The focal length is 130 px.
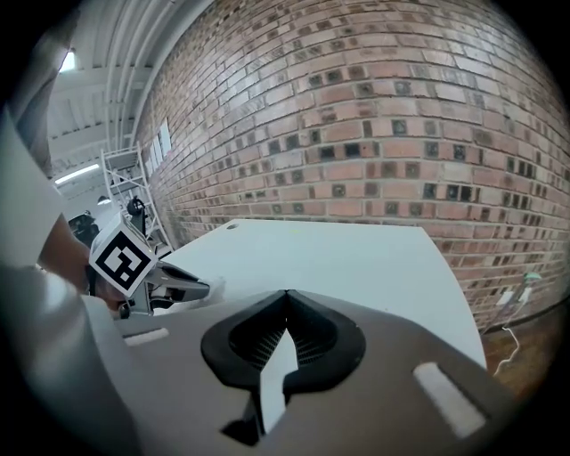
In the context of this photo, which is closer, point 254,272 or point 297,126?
point 254,272

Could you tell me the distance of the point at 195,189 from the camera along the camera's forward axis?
0.804 m

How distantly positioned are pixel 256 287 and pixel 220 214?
654 mm

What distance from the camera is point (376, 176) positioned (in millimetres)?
342

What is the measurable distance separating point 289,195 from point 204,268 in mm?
373

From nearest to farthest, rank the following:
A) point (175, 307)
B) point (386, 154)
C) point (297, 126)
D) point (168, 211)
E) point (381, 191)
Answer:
point (175, 307) < point (386, 154) < point (381, 191) < point (297, 126) < point (168, 211)

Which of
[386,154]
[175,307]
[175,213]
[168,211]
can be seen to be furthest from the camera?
[168,211]

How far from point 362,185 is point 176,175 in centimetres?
127.7

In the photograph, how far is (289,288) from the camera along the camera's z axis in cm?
22.7

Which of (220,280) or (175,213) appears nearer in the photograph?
(220,280)

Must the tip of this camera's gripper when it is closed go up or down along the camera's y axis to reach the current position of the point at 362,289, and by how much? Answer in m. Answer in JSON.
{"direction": "down", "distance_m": 0.054}

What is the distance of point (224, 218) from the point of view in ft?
2.494

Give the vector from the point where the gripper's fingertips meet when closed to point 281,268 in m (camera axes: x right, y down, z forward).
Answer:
(-0.005, 0.042, 0.174)

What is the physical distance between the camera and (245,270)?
29.1 cm

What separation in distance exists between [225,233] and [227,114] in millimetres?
530

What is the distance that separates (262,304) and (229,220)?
0.742 m

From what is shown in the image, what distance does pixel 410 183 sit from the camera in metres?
0.299

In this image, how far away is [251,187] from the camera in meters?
0.571

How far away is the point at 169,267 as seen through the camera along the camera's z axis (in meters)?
0.189

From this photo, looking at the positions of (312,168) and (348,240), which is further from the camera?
(312,168)

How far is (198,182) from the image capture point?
757 mm

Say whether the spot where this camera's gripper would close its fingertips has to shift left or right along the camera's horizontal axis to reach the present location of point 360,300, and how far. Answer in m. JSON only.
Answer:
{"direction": "right", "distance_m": 0.118}

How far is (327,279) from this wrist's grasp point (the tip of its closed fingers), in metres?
0.155

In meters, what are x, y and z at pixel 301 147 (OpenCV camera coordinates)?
(0.047, -0.256, 0.409)

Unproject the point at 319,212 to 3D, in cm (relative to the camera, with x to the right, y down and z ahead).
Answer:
(11.5, -4.3, 47.5)

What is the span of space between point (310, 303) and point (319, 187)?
0.412 meters

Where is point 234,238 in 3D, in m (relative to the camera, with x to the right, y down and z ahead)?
(-0.190, 0.050, 0.464)
